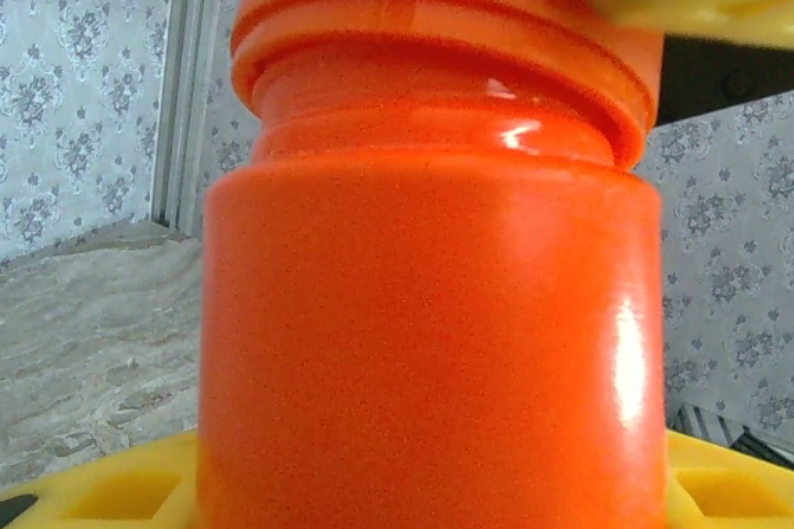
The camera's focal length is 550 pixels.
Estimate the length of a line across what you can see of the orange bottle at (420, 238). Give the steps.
Physical size ≈ 4.5 cm
Edges: (204, 238), (658, 238)
Size in the image = 658 - 204 = 454 px
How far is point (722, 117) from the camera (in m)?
0.566
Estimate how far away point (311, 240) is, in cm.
4.5
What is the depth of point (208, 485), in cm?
5.3
